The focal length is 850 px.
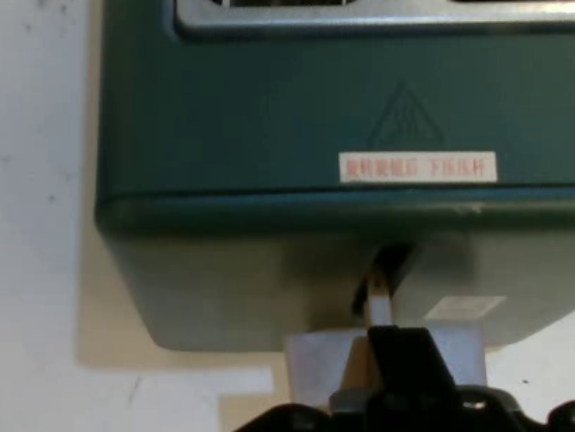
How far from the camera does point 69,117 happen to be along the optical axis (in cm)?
34.3

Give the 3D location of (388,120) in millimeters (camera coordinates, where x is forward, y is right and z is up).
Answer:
(172, 20, 19)

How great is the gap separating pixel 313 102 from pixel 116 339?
6.86 inches

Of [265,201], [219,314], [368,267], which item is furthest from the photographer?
[219,314]

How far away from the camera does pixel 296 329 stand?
0.266 meters

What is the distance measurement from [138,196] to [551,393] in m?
0.207

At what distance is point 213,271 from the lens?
0.196 meters

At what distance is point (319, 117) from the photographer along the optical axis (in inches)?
6.77

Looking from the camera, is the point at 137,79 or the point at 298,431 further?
the point at 137,79

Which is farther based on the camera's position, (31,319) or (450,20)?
(31,319)

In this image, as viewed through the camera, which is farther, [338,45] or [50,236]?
[50,236]

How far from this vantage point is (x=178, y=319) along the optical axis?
25.0 cm

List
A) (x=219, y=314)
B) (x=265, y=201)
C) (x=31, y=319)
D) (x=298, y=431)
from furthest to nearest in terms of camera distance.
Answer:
(x=31, y=319) → (x=219, y=314) → (x=265, y=201) → (x=298, y=431)

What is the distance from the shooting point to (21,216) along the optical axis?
12.99 inches

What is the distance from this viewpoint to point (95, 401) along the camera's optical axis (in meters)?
0.310

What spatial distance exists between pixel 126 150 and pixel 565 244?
0.093 metres

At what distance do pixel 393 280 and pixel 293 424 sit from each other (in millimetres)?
78

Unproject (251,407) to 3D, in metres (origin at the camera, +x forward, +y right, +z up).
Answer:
(0.311, -0.013, -0.070)

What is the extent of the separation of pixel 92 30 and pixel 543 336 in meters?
0.218

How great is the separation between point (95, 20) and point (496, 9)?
0.724ft

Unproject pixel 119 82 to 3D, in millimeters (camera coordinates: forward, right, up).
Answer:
(175, -35, 28)

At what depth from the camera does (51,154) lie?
338 mm

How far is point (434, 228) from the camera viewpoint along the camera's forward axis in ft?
0.565
